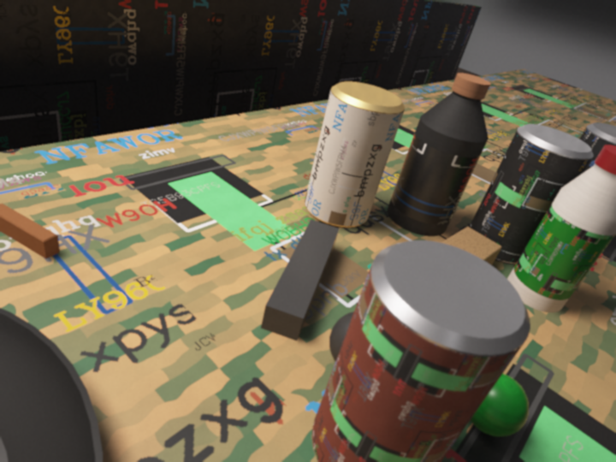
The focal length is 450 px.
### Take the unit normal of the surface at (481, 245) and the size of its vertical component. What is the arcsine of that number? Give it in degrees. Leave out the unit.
90

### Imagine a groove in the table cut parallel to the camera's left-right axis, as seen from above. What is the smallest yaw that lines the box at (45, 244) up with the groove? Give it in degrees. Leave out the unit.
27

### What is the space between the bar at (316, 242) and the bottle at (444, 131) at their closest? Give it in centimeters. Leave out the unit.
9.2

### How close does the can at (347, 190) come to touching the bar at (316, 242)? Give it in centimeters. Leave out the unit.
3.1

